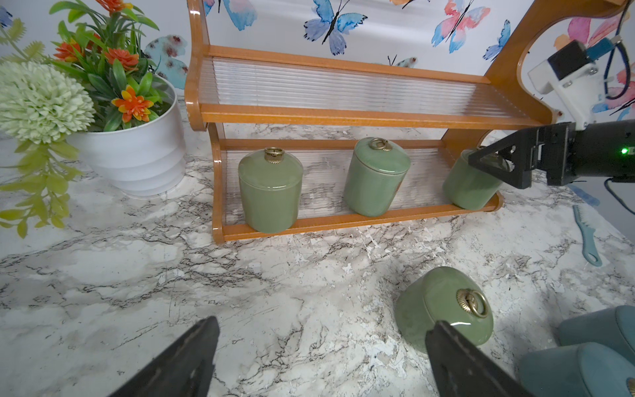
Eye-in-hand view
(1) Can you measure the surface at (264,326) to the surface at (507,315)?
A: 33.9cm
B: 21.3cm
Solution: A
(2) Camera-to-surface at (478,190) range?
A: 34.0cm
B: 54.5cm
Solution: A
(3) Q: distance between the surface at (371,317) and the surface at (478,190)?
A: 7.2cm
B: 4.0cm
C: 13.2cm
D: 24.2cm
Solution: D
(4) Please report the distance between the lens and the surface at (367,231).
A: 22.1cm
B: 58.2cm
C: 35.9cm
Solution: C
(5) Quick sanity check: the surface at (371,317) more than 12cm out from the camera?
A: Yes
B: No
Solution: A
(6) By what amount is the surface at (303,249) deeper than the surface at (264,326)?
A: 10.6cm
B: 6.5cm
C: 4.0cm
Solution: B
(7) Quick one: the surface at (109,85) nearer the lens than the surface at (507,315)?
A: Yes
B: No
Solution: A
